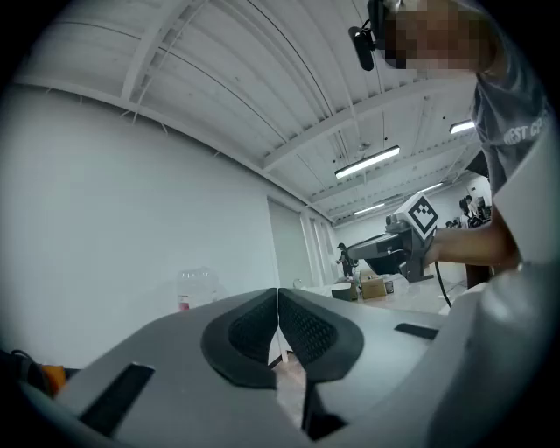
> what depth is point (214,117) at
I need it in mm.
1090 mm
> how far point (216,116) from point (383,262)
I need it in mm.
1707 mm
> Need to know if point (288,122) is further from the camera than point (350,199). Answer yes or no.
No
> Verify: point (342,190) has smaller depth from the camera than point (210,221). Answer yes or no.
No
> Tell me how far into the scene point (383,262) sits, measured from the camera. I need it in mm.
199 mm
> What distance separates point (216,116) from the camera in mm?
1088 mm
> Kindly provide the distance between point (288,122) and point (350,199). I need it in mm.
2945 mm
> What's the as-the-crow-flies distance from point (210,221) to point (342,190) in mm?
2640 mm
